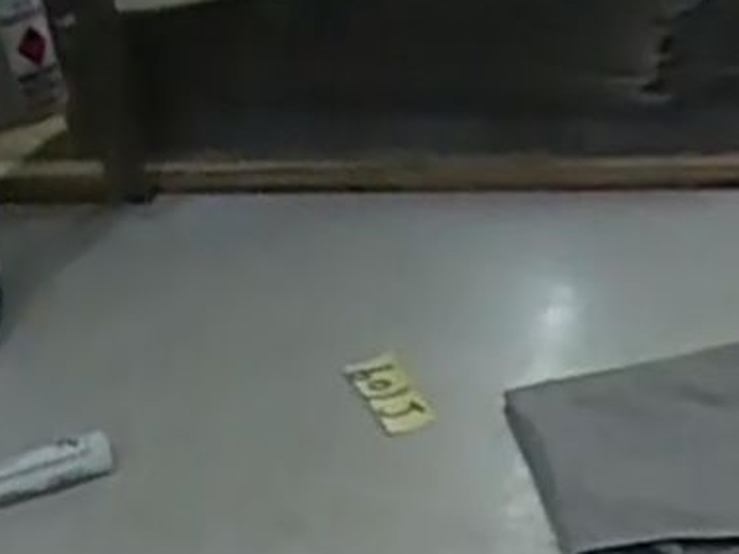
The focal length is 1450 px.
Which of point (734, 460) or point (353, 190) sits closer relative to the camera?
point (734, 460)

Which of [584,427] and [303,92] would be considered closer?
[584,427]

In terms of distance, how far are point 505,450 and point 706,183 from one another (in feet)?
0.918

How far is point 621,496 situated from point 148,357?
0.833 ft

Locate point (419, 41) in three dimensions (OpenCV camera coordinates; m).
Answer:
(0.029, -0.136, 0.844)

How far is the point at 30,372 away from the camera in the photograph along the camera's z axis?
0.684m

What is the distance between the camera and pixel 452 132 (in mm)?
871

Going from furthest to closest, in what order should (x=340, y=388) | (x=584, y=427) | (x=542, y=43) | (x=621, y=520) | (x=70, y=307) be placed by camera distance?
(x=542, y=43) > (x=70, y=307) > (x=340, y=388) > (x=584, y=427) > (x=621, y=520)

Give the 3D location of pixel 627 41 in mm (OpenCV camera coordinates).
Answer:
(139, -128, 804)

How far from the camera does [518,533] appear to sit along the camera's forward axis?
51.0 cm

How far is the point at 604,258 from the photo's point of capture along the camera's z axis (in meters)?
0.762

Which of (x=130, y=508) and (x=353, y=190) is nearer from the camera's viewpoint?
(x=130, y=508)

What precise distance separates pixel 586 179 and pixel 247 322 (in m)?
0.231

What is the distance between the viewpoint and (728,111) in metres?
0.819

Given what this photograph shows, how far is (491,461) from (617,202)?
0.263 m

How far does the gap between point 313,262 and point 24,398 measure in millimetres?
176

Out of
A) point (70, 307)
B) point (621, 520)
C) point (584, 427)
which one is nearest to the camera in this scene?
point (621, 520)

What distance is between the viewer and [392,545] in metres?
0.512

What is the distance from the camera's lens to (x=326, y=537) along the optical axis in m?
0.516

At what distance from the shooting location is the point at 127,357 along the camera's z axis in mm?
672

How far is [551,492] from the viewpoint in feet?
1.690

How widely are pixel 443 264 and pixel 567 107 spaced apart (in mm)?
136

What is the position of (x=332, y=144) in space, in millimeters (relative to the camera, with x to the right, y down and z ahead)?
(-23, -82, 896)
